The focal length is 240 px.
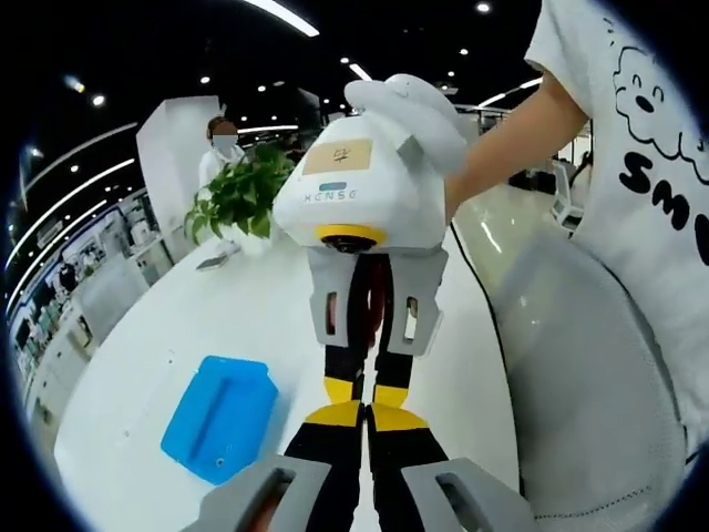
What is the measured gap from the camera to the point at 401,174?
0.225ft

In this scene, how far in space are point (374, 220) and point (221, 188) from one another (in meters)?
0.664

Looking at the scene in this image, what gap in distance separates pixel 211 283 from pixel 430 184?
707 millimetres

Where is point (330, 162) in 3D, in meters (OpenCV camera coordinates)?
(-0.013, -0.043, 0.072)

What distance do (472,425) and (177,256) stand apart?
3590mm

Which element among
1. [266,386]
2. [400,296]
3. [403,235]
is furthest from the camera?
[266,386]

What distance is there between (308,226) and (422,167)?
4.6cm

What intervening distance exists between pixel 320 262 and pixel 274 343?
281 mm

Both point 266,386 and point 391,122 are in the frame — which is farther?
point 266,386

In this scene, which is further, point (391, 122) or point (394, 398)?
point (394, 398)

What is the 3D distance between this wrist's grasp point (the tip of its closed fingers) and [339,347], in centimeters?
4.1

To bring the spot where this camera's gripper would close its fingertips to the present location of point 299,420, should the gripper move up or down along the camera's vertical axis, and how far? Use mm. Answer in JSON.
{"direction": "down", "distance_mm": 108}

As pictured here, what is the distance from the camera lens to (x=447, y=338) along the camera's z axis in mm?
325

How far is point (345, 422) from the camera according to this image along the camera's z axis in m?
0.083

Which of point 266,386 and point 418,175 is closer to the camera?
point 418,175

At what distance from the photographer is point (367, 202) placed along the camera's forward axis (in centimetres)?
6.9

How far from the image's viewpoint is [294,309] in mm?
434

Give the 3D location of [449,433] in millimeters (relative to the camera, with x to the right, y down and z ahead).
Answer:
(91, 162, 210)

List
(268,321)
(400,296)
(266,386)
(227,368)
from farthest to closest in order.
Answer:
(268,321) → (227,368) → (266,386) → (400,296)

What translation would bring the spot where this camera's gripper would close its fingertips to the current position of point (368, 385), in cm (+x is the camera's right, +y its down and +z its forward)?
(-0.2, 6.7, 16.7)

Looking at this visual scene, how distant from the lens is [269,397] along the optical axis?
0.263 metres

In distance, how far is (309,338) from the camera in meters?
0.367

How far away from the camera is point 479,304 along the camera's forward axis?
368mm

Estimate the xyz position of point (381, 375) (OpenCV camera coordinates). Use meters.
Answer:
(0.009, 0.054, 0.137)

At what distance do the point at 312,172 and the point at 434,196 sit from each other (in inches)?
1.83

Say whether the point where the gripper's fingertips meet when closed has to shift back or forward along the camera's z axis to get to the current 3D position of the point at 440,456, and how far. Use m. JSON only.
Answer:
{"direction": "back", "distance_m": 0.057}

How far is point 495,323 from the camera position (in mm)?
328
